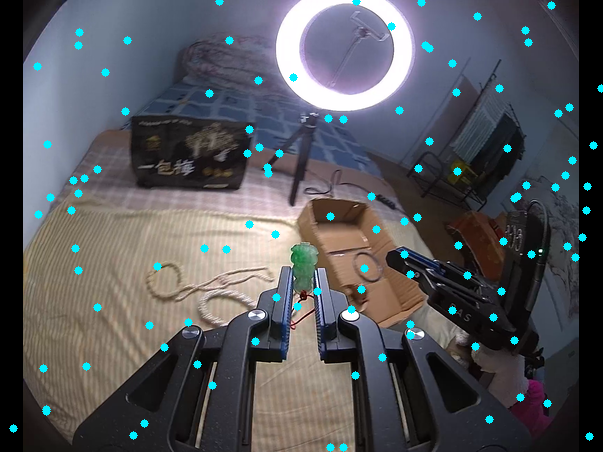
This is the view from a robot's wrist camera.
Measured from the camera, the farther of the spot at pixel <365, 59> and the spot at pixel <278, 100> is the spot at pixel <278, 100>.
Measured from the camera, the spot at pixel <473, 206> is 251 cm away.
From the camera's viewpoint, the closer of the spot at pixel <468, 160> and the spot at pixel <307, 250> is the spot at pixel <307, 250>.
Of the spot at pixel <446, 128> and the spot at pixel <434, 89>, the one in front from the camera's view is the spot at pixel <434, 89>.
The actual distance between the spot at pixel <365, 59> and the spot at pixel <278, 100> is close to 85 cm.
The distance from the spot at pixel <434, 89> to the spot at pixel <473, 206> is 200 cm.
